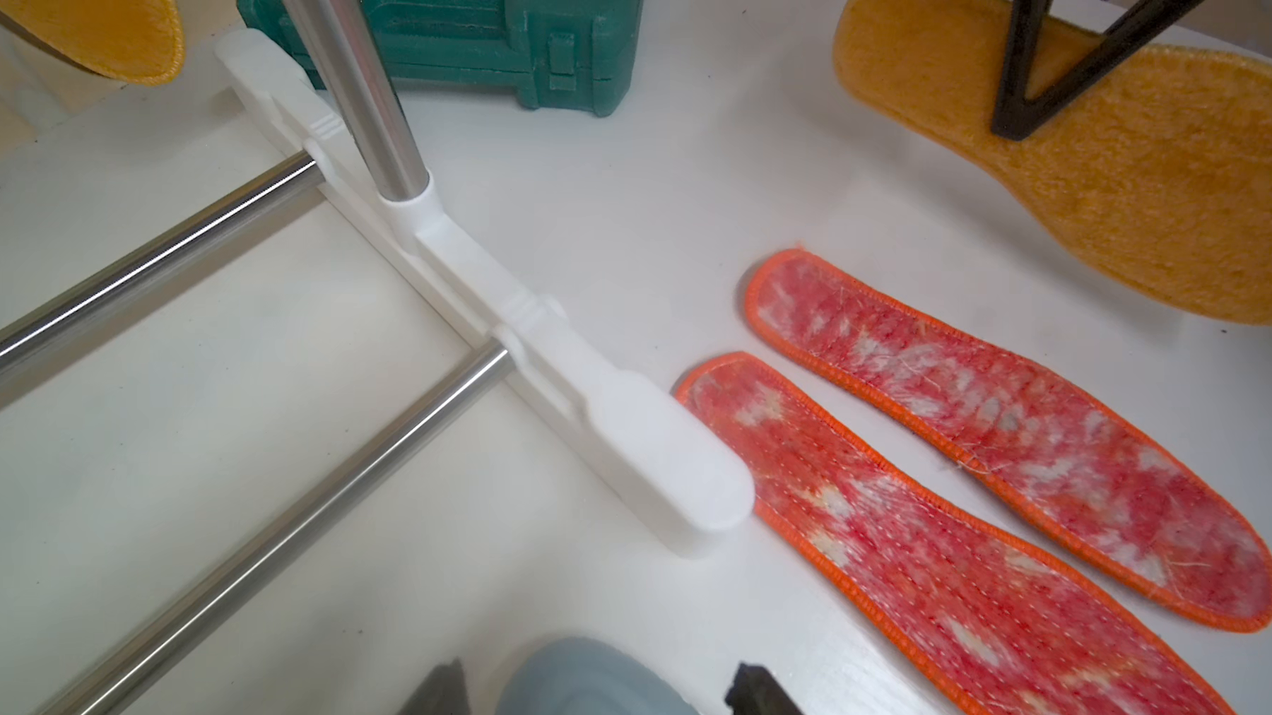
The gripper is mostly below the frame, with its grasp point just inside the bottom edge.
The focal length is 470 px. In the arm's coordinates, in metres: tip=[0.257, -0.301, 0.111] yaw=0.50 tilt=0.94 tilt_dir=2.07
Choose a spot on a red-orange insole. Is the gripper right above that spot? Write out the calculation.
Red-orange insole: pixel (1061, 457)
Spot straight below the gripper: (604, 684)
Error right in the image: about 0.206 m
Error up in the image: about 0.083 m
Image right, in the arm's axes = (cos(yaw), sin(yaw)) = (cos(0.50), sin(0.50)) = (0.878, 0.479)
Image up, in the arm's axes = (-sin(yaw), cos(yaw)) = (-0.479, 0.878)
Move = error right * image right + error up * image up = 0.206 * (0.878, 0.479) + 0.083 * (-0.479, 0.878) = (0.141, 0.172) m
Goal = tip + move = (0.257, -0.301) + (0.141, 0.172) = (0.398, -0.129) m
Length of the move = sqrt(0.141^2 + 0.172^2) = 0.222 m
Lined up (within 0.02 m)? 0.222 >= 0.02, so no
